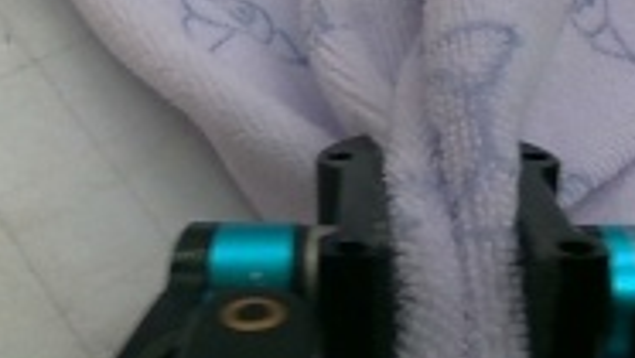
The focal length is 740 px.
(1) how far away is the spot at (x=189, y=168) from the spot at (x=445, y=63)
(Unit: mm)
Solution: 54 mm
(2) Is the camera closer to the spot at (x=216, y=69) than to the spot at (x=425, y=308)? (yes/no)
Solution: No
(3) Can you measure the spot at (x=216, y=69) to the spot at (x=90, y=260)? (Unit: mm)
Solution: 37 mm
